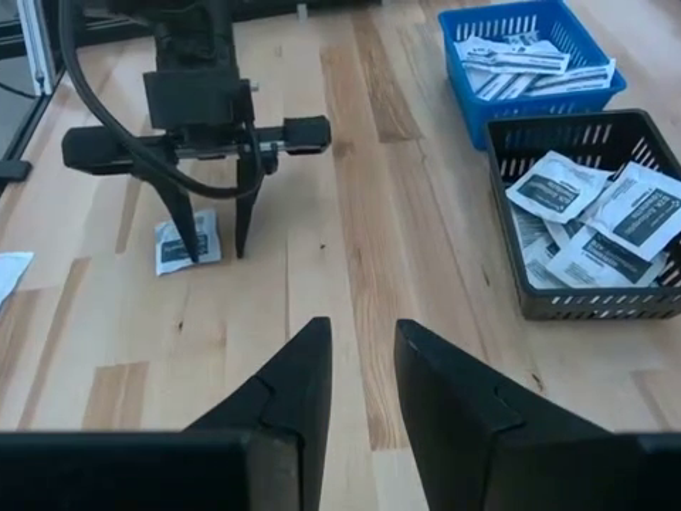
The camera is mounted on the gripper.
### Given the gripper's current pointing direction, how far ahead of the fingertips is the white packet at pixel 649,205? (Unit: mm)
179 millimetres

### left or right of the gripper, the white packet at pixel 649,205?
Right

